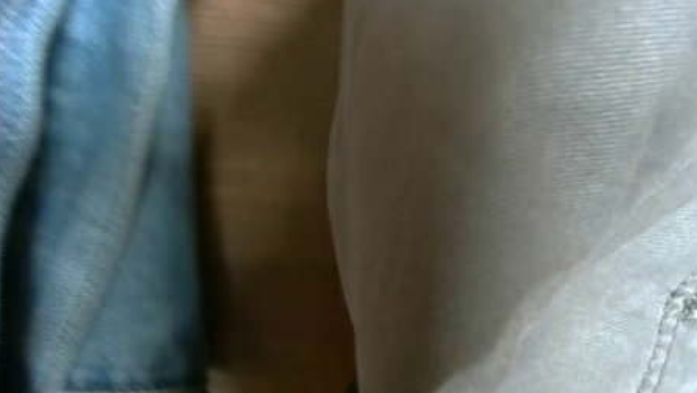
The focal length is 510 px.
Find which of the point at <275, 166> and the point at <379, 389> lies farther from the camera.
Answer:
the point at <275, 166>
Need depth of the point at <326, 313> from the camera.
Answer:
183 millimetres
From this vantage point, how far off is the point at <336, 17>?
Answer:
186 millimetres
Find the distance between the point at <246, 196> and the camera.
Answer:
184 millimetres
